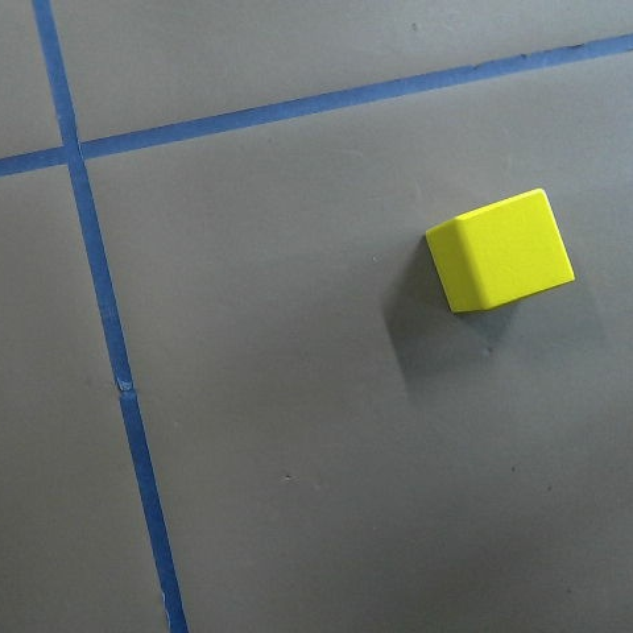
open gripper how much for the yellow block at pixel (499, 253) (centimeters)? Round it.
6cm
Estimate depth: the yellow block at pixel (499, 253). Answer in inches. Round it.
12in
